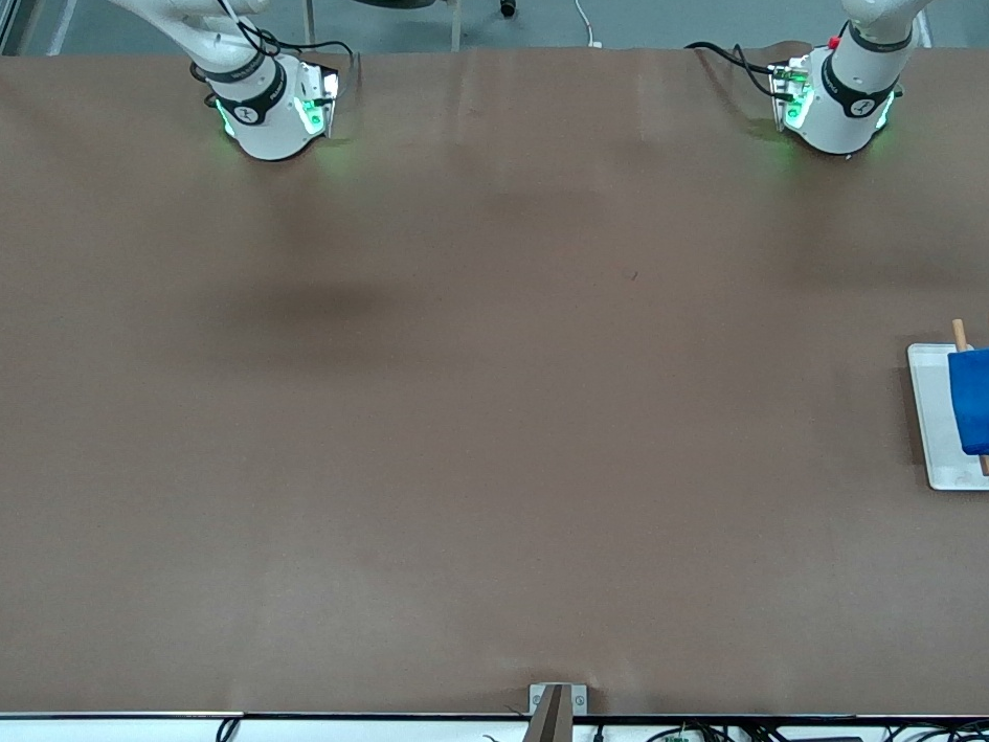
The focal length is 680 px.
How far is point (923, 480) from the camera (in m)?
1.063
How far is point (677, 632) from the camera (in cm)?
99.8
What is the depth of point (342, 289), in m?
1.211
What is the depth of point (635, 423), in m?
1.107
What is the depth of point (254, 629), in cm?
101.1
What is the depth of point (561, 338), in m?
1.164
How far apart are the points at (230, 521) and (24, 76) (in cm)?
105.0
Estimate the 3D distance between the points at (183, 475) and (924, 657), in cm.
115.9
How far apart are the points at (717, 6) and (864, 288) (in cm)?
180.4
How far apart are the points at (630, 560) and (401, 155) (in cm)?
84.9
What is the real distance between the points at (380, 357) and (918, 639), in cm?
93.6
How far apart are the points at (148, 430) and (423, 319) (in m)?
0.485
